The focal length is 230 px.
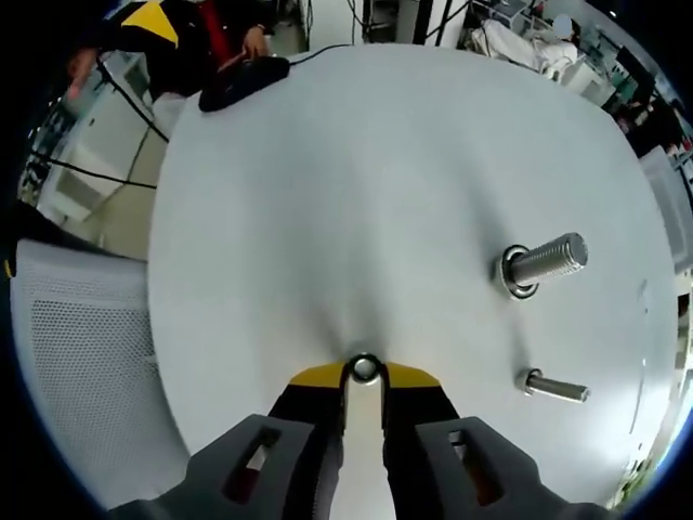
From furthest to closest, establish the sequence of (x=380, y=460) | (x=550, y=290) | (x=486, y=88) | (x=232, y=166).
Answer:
(x=486, y=88) → (x=232, y=166) → (x=550, y=290) → (x=380, y=460)

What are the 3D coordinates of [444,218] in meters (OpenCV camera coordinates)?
(0.059, -0.031, 0.143)

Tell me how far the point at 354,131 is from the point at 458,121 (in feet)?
0.33

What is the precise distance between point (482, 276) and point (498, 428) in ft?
0.37

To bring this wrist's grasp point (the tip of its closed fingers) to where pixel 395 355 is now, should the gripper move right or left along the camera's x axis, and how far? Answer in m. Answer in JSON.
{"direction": "right", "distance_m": 0.019}

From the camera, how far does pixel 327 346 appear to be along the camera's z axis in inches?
4.91

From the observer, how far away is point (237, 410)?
11.4 centimetres

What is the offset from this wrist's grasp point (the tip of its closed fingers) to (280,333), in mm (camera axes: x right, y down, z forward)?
(-48, -22, 1)

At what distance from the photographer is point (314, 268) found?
0.14 meters

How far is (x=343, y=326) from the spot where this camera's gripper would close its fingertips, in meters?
0.03

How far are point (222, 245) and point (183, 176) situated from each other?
0.320 feet

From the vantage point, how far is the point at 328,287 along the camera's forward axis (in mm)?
133

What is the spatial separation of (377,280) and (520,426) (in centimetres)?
16.0

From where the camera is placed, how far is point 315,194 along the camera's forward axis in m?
0.15

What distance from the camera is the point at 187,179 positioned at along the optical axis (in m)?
0.16

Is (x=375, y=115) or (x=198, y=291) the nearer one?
(x=198, y=291)

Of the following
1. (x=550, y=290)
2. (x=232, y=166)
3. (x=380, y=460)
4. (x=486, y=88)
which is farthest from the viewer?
(x=486, y=88)

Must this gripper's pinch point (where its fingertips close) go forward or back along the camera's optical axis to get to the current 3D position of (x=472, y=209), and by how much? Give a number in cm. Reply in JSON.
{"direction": "forward", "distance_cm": 1.9}

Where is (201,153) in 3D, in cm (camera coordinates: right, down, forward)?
(-14.4, -10.5, 16.2)

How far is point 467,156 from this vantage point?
0.511 ft

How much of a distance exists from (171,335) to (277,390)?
0.306ft

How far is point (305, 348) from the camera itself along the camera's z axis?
0.408 feet

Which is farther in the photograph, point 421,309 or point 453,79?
point 453,79

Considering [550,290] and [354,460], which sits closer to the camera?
[354,460]

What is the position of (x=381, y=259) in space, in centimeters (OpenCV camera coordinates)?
(1.6, -0.3, 13.6)

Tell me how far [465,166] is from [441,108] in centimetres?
7.3

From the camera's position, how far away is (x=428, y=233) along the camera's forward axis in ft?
0.46
